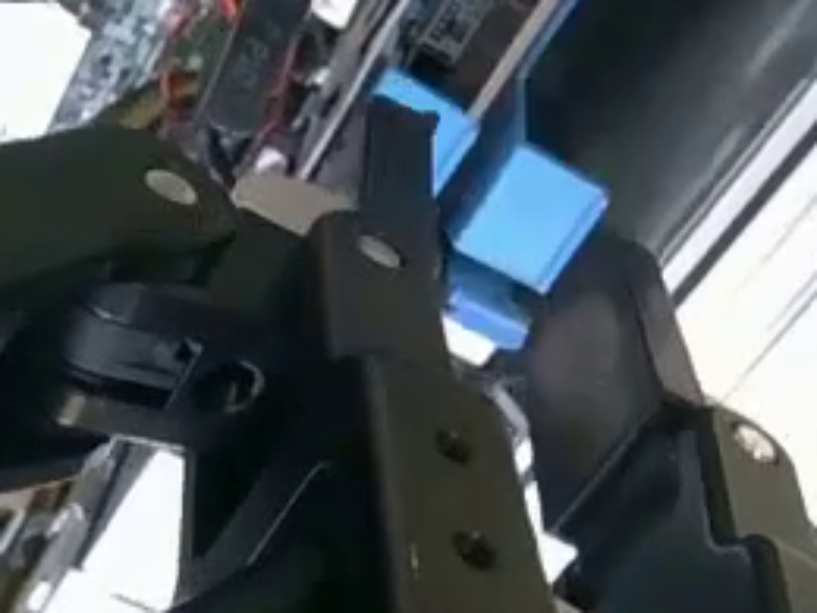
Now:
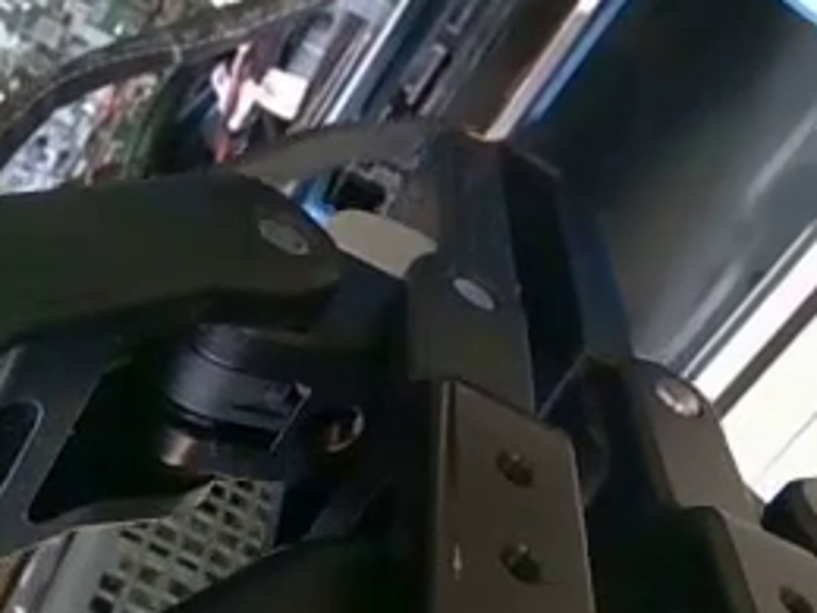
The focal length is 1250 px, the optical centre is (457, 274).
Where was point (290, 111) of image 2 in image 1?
[342, 20]
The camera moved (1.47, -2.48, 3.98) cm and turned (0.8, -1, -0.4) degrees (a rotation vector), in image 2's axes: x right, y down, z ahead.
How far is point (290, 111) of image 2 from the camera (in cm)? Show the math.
Same point in image 1: (342, 20)
Lens distortion: small
With the camera's turn undone = (342, 20) rotated by (-0.8, 1, 0.4) degrees = (366, 38)
Shift in x = 366 − 290 = 76 px
Pixels from centre = 366 − 457 = -91 px
Depth = (focal length × move right − pixels from centre × move ahead) ÷ shift = (1250 × 1.47 − (-91) × 3.98) ÷ 76 = (1837.5 − (-362.18)) ÷ 76 = 2199.68 ÷ 76 = 28.9 cm
